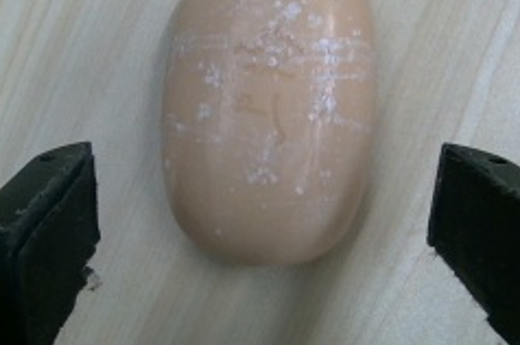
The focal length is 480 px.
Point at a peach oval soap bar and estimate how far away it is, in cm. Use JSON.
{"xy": [269, 103], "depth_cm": 12.1}
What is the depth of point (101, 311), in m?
0.148
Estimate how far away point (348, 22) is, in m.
0.124
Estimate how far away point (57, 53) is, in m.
0.157
